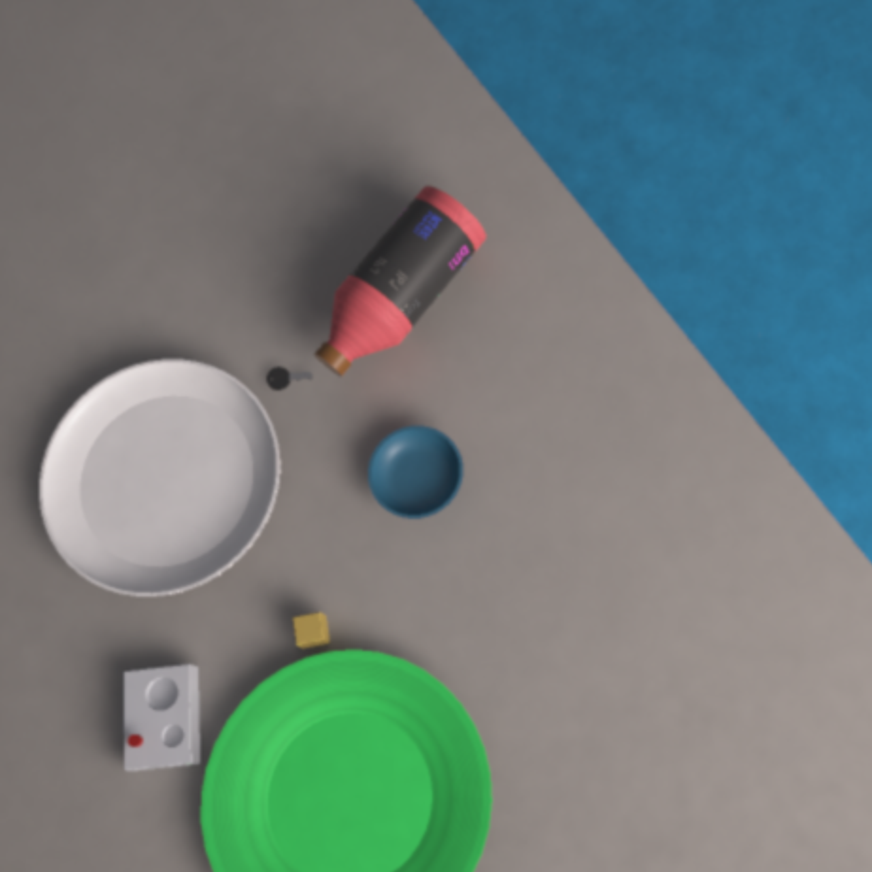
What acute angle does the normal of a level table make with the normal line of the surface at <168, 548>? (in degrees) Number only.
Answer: 0
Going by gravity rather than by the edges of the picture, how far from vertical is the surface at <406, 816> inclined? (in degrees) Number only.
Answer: 90
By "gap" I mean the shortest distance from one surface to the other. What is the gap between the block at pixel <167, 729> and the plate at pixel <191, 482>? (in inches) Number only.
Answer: 2
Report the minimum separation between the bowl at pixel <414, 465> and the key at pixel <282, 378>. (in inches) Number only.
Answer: 4
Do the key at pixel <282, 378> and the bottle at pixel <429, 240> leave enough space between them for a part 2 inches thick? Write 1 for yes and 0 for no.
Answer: 0
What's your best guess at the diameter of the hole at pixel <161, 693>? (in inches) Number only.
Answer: 1
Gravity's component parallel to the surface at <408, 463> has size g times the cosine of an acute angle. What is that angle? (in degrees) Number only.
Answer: 88
